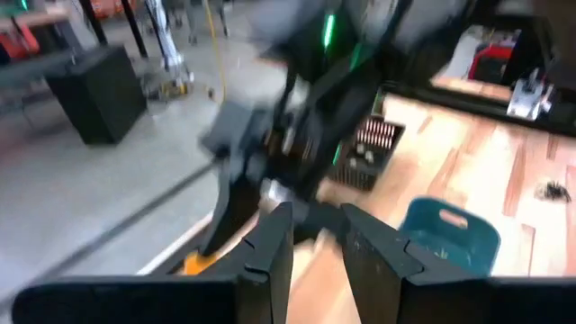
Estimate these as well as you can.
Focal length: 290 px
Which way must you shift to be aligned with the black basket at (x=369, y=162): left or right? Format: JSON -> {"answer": "right"}
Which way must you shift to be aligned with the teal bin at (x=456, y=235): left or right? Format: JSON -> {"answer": "right"}
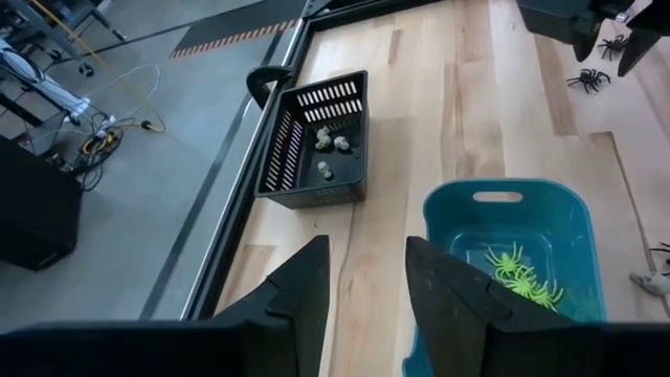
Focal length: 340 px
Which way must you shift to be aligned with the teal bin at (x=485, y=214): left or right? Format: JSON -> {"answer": "right"}
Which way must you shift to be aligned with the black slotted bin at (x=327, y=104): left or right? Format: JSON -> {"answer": "left"}
